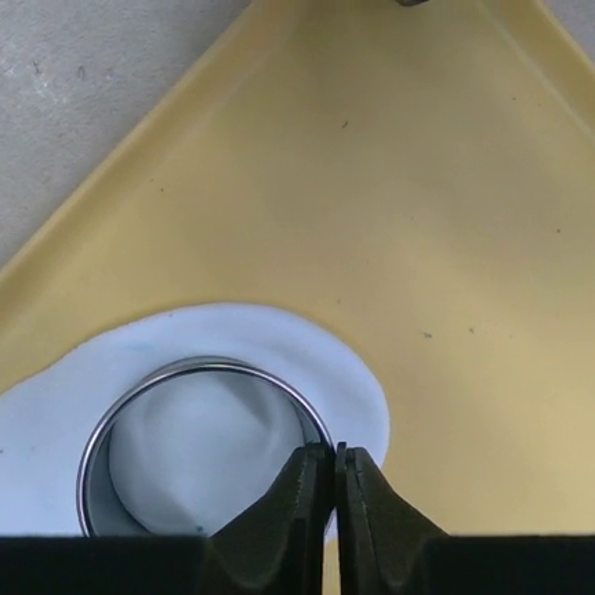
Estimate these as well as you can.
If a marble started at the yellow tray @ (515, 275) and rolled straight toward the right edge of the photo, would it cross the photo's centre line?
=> no
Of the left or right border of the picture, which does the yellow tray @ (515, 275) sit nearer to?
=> right
